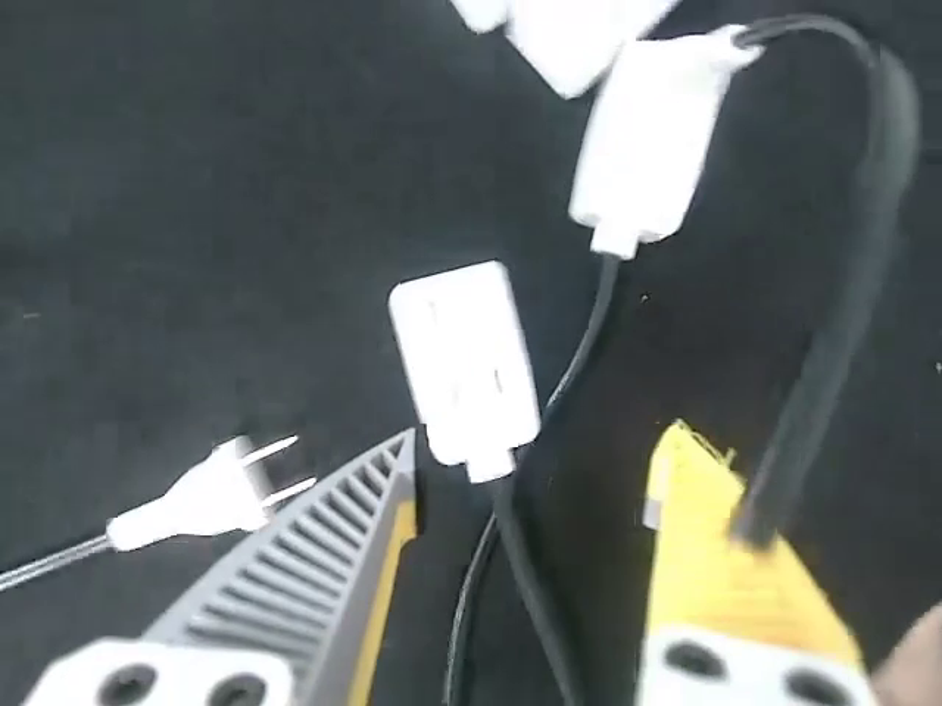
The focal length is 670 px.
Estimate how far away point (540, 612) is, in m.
0.20
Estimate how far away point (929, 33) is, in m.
0.22
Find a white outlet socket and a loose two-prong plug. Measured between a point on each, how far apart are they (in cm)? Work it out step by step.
White outlet socket: pixel (464, 369), depth ≈ 18.8 cm
Loose two-prong plug: pixel (222, 487), depth ≈ 18.9 cm
Difference in the image plane ≈ 7.6 cm
Depth difference = 18.9 - 18.8 = 0.1 cm
Total distance = sqrt(difference in the image plane^2 + depth difference^2) = sqrt(7.6^2 + 0.1^2) = 7.6 cm
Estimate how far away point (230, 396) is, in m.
0.19
